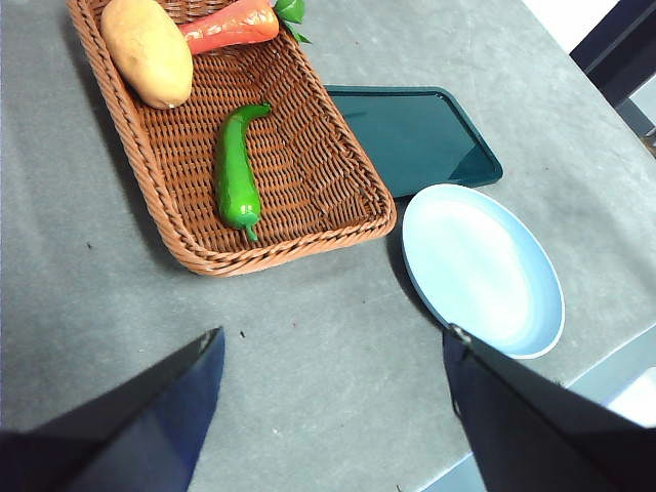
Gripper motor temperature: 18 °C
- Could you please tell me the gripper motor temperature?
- 18 °C
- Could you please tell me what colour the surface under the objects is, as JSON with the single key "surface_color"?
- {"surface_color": "grey"}
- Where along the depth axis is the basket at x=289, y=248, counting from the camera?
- About 31.7 cm.
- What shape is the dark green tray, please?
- Rectangular, with rounded corners
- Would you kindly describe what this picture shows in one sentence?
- A robot's gripper is over a grey surface that holds a brown woven basket with a green pepper and other produce in it, a dark tray and a white plate.
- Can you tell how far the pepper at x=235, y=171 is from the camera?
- About 36.1 cm.
